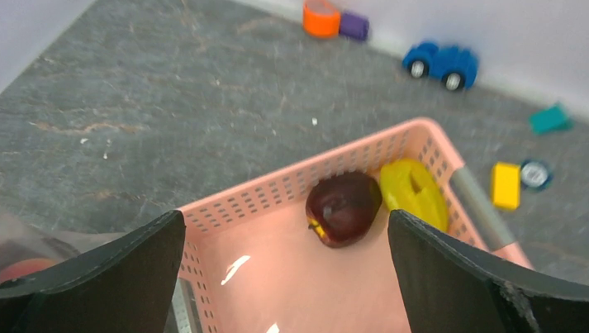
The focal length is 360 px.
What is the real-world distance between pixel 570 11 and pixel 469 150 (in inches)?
6.81

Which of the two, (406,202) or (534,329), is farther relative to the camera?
(406,202)

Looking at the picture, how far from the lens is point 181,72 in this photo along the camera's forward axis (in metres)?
0.534

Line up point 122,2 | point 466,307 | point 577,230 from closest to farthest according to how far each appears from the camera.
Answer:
point 466,307, point 577,230, point 122,2

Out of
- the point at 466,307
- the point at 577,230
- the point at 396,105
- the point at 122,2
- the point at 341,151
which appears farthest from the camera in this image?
the point at 122,2

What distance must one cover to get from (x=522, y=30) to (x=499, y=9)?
3.9cm

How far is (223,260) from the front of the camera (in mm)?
401

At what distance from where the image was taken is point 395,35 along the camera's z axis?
20.73 inches

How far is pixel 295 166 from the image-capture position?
13.99 inches

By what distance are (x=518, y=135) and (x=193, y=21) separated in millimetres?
499

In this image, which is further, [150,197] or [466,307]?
[150,197]

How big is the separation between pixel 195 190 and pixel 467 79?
1.223ft

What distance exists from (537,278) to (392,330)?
31.4 centimetres

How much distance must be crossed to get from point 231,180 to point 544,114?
0.392 m

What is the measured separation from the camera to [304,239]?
0.404m

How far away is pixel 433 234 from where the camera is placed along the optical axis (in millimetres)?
112

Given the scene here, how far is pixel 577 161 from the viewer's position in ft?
1.379

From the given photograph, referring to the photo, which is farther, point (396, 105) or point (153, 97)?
point (153, 97)

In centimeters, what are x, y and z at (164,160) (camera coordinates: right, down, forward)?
(-17.2, -0.7, 47.0)

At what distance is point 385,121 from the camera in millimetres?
466

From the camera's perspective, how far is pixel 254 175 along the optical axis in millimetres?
449

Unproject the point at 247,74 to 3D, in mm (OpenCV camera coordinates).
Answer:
(-69, -133, 521)

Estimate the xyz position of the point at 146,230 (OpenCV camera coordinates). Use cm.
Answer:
(-4.8, 2.1, 11.3)
